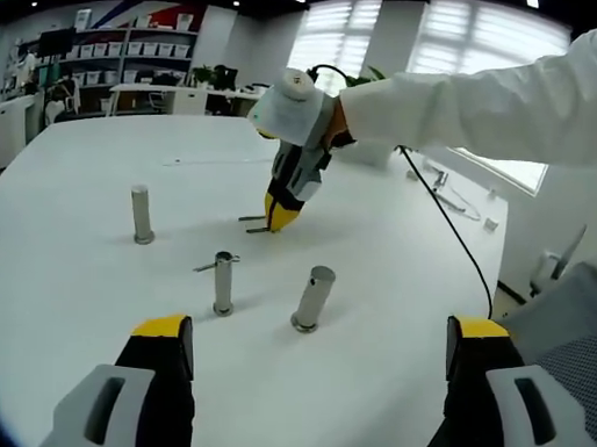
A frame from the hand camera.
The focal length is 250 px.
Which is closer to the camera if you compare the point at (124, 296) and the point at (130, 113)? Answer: point at (124, 296)
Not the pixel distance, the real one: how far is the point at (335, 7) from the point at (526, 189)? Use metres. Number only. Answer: 3.71
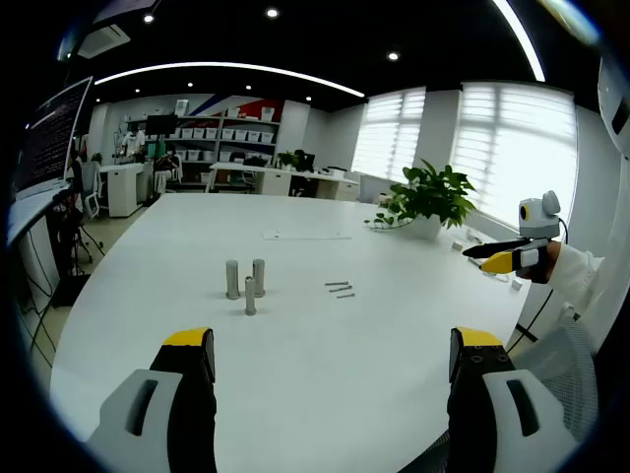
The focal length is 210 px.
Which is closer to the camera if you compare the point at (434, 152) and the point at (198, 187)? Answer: point at (434, 152)
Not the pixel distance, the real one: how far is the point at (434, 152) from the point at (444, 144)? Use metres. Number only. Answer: 0.20
